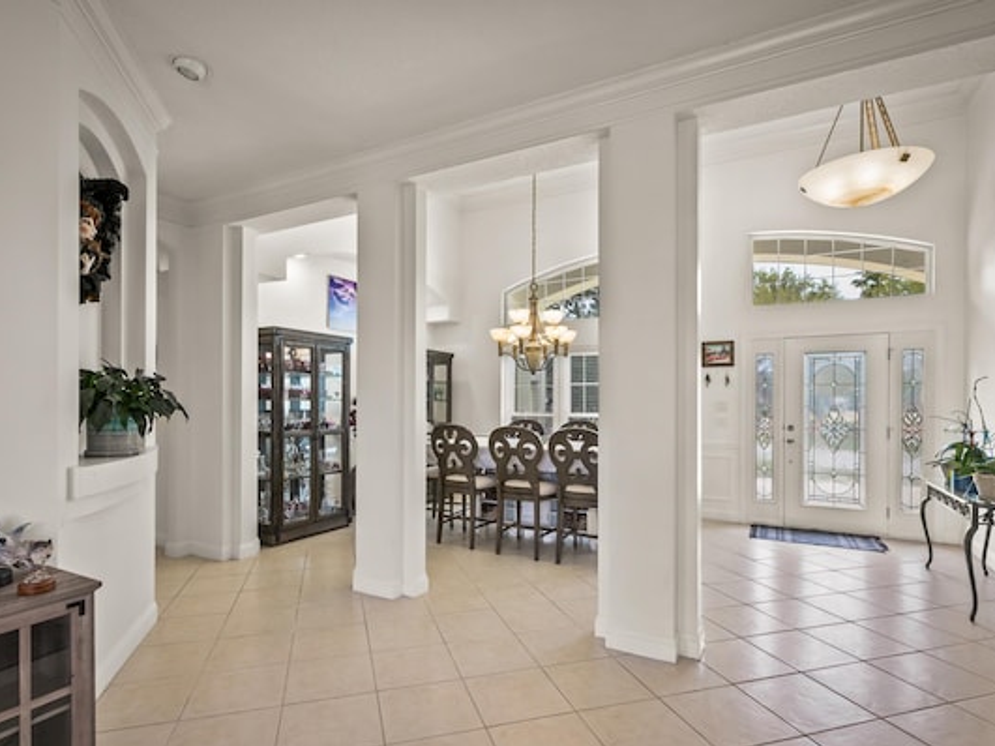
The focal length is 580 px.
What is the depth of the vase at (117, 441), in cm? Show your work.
Edge pixels: (85, 439), (145, 439)
Real size ≈ 26.9 cm
Size in pixels = 145 - 85 = 60 px
Depth = focal length × real size / size in pixels = 580 × 26.9 / 60 = 260.0 cm
